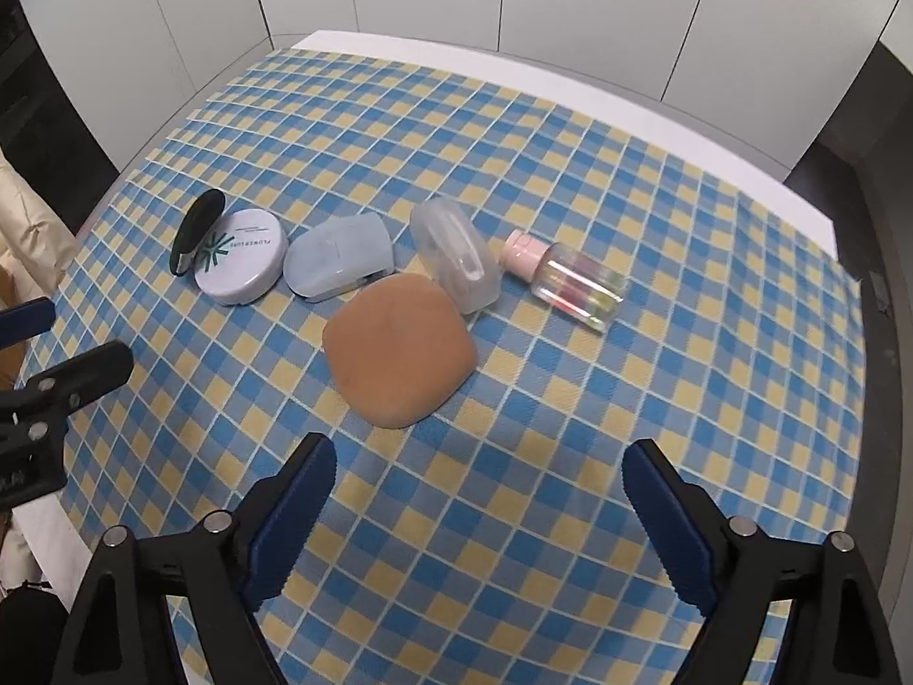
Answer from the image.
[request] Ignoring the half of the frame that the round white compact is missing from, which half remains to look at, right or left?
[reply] Left
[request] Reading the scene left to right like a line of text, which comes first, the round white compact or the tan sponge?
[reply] The round white compact
